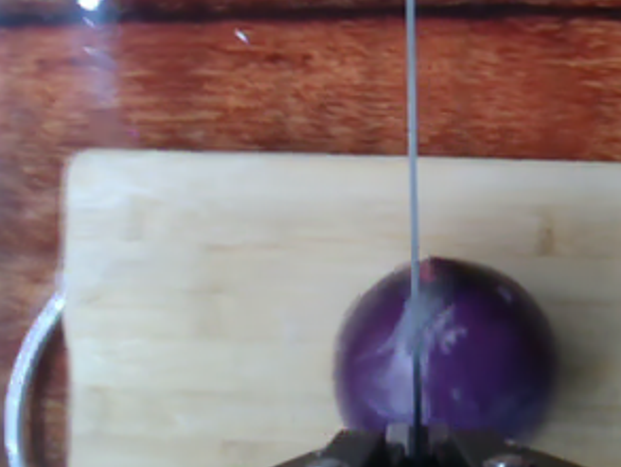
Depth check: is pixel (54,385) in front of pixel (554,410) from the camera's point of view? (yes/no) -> No
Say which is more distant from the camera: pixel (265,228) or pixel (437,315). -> pixel (265,228)
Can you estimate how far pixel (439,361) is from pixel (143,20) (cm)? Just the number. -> 21.3
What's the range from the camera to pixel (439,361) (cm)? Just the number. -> 32.4
